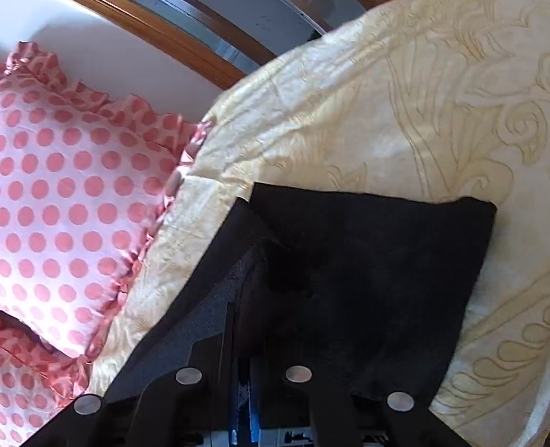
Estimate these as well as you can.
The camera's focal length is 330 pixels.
Question: Where along the depth axis is the spot at pixel <316, 71>, counting from the camera, in cm? Number only.
Answer: 25.5

Question: depth check: the bedspread seen at <482, 96> vs the spot at pixel <193, 375>, which is farther
Answer: bedspread seen at <482, 96>

Question: Tell me the distance between the spot at pixel <53, 135> and the bedspread seen at <482, 96>. Answer in cm. Number only.
Answer: 48.2

Question: What is the depth value of the spot at pixel <38, 298>, in cm? Number only.
Answer: 37.4

Question: camera to the spot at pixel <413, 286> distance pls
Answer in cm. Number only.
Answer: 10.6

Question: Checking: how far is the spot at pixel <10, 397> from my camera right now, in cm? Number only.
Answer: 36.8

Question: Give the 3D distance separating the spot at pixel <193, 375> and the spot at pixel <38, 298>. Answer in cm. Number only.
Answer: 45.0

